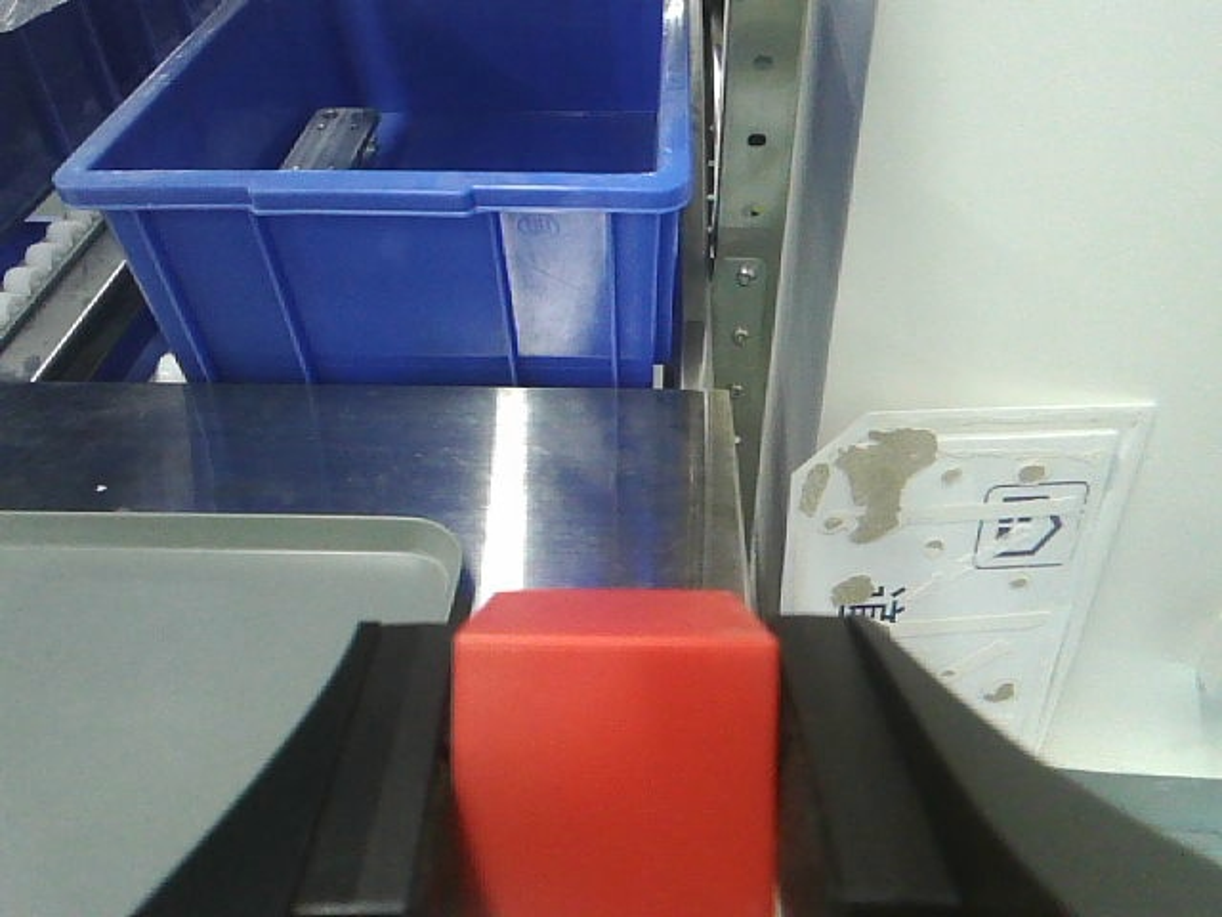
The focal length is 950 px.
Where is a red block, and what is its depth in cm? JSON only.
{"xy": [617, 711], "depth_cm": 9.2}
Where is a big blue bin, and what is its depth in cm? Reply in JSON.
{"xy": [499, 249], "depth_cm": 53.6}
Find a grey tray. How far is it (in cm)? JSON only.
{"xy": [172, 640], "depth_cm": 42.1}
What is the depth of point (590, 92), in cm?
90.2
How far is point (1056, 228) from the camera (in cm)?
74.7
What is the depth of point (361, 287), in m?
0.560
